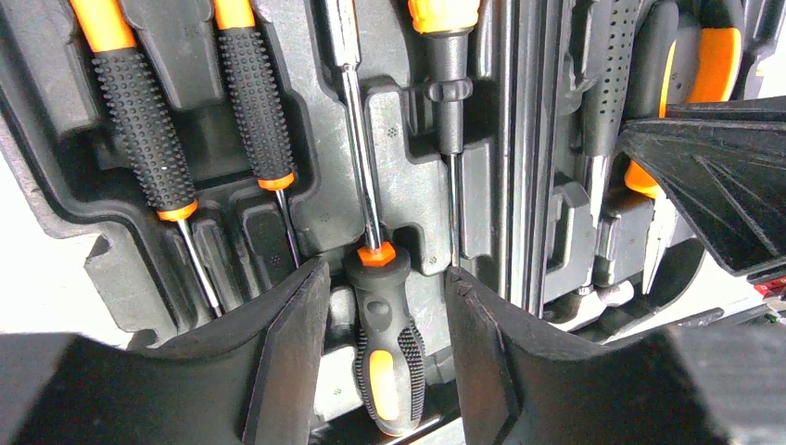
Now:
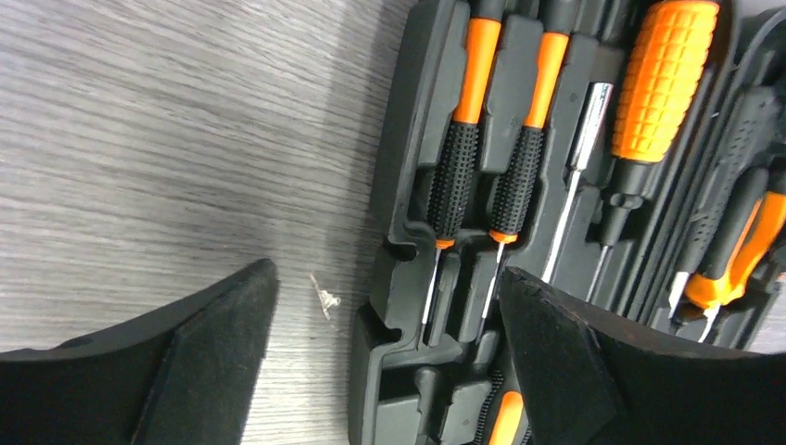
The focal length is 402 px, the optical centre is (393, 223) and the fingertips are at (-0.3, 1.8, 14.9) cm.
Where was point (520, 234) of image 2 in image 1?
[297, 172]
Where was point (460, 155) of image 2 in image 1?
[122, 98]
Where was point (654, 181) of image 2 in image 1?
[488, 52]
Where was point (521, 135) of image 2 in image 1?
[219, 45]
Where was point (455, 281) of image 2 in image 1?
[223, 251]
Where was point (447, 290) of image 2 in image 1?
[214, 264]
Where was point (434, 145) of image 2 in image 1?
[69, 95]
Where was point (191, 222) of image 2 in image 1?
out of view
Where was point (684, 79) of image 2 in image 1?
out of view
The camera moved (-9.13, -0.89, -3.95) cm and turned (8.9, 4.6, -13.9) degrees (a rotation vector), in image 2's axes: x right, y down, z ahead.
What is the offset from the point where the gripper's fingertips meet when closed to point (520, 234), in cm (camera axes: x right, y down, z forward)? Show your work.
Same point in image 1: (297, 172)
Lens distortion: small
With the camera's turn undone = (297, 172) rotated by (-8.9, -4.6, 13.9) degrees = (272, 208)
Disparity in x = 272 - 520 = -248 px
Pixels from centre = 272 - 393 = -121 px
Depth = (focal length * move right - pixels from centre * move ahead) / disparity = (402 * (-9.13) - (-121) * (-3.95)) / (-248) = (-3670.26 - 477.95) / (-248) = -4148.21 / (-248) = 16.7 cm
Right of the camera = (x - centre x) * depth / focal length = (520 - 393) * 16.7 / 402 = 5.3 cm
Down from the camera = (y - centre y) * depth / focal length = (234 - 223) * 16.7 / 402 = 0.5 cm
From the fingertips = (right, down, depth) - fingertips = (5.3, 0.5, 16.7) - (-0.3, 1.8, 14.9) = (5.6, -1.3, 1.8) cm
Would closing now pinch that exact spot? no
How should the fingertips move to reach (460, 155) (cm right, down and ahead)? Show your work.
Same point in image 1: (122, 98)
Lens distortion: small
With the camera's turn undone = (122, 98) rotated by (-8.9, -4.6, 13.9) degrees = (119, 94)
Disparity in x = 119 - 460 = -341 px
Pixels from centre = 119 - 393 = -274 px
Depth = (focal length * move right - pixels from centre * move ahead) / disparity = (402 * (-9.13) - (-274) * (-3.95)) / (-341) = (-3670.26 - 1082.3) / (-341) = -4752.56 / (-341) = 13.9 cm
Right of the camera = (x - centre x) * depth / focal length = (460 - 393) * 13.9 / 402 = 2.3 cm
Down from the camera = (y - centre y) * depth / focal length = (155 - 223) * 13.9 / 402 = -2.4 cm
From the fingertips = (right, down, depth) - fingertips = (2.3, -2.4, 13.9) - (-0.3, 1.8, 14.9) = (2.6, -4.2, -1.0) cm
Would closing now pinch that exact spot? no
